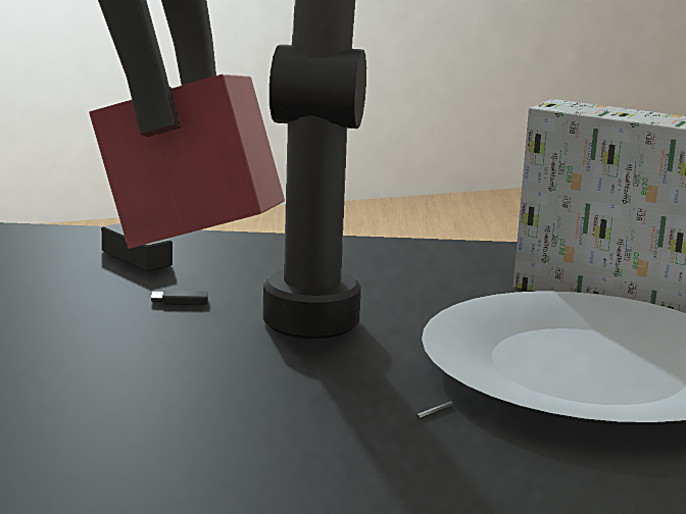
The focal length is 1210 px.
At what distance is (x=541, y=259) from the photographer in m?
1.032

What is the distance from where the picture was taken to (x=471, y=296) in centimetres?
102.6

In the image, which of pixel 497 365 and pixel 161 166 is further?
pixel 497 365

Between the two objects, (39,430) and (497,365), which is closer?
(39,430)

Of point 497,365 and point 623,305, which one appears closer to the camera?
point 497,365

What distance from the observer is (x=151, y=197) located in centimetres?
53.5

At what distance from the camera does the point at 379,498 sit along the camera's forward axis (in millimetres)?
693

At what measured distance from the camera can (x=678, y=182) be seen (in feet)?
3.141

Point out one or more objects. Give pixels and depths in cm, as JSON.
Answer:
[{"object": "plug", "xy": [181, 297], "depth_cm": 97.6}, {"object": "block", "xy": [139, 255], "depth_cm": 105.6}, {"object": "cube", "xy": [190, 162], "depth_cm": 53.1}, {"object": "plate", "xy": [594, 356], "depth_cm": 89.8}]

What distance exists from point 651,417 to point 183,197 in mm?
383

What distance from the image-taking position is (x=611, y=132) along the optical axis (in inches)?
38.32

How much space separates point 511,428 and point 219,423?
0.189 metres

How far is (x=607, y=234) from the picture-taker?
39.24 inches

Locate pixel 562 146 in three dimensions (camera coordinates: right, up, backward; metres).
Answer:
(0.181, 0.091, -0.996)

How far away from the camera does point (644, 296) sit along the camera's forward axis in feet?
3.264

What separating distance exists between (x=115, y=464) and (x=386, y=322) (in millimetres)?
302

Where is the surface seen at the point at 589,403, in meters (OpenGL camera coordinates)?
(0.167, -0.099, -0.818)

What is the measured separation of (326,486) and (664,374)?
29.7cm
